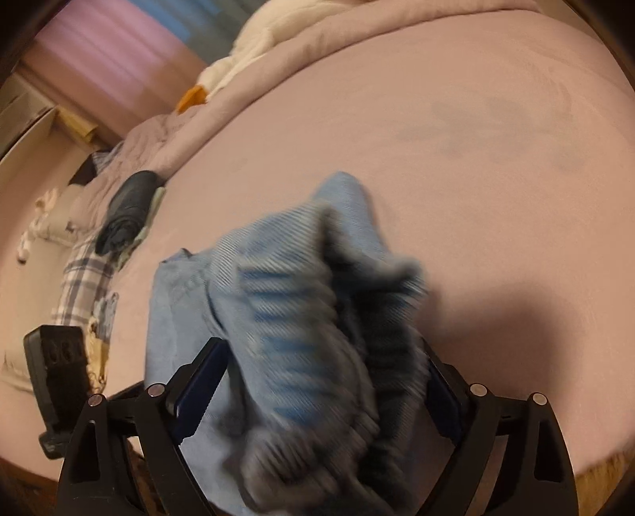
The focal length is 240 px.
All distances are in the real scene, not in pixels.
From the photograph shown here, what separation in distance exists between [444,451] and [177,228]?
0.425 m

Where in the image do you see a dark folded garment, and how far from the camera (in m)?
(127, 210), 0.460 m

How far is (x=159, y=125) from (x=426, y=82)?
1337 millimetres

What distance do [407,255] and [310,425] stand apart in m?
0.095

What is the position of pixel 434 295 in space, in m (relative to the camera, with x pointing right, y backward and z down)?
(0.056, -0.106, 0.011)

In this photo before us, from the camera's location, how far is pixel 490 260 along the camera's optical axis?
0.313ft

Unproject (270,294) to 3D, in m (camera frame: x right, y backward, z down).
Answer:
(-0.015, -0.082, 0.008)

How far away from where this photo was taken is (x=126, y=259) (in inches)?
21.51

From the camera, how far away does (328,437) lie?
6.7 centimetres

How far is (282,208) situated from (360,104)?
0.147 metres

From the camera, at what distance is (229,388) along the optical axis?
110mm

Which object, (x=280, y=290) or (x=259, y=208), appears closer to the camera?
(x=280, y=290)

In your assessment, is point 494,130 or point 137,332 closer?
point 494,130

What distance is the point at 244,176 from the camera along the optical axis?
0.282 meters

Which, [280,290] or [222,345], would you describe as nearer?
[280,290]

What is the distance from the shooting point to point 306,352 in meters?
0.075

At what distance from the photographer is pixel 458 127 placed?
0.443ft

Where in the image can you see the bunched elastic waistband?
(318, 318)

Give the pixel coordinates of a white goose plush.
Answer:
[246,60]

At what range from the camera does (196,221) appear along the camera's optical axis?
310 mm
